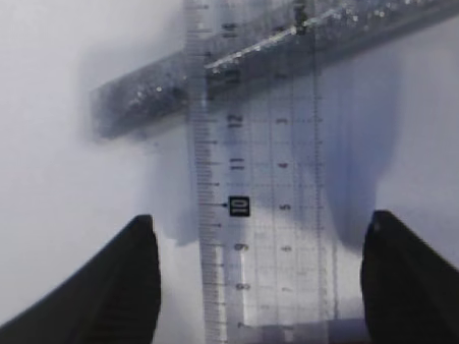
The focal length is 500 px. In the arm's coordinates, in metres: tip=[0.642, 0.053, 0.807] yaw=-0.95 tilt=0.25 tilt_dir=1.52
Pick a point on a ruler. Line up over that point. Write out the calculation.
Ruler: pixel (255, 162)
Where the gripper would land: (257, 227)
Gap right in the image ≈ 0.001 m
Gap up in the image ≈ 0.018 m
Image right, in the arm's axes = (cos(yaw), sin(yaw)) = (cos(-0.95), sin(-0.95)) = (0.582, -0.813)
Image up, in the arm's axes = (-sin(yaw), cos(yaw)) = (0.813, 0.582)
Move = gap right × image right + gap up × image up = 0.001 × (0.582, -0.813) + 0.018 × (0.813, 0.582) = (0.015, 0.010) m
Goal = tip + move = (0.642, 0.053) + (0.015, 0.010) = (0.657, 0.063) m
Distance to move = √(0.015² + 0.010²) = 0.018 m
Already lined up (within 0.02 m)? 0.018 < 0.02, so yes
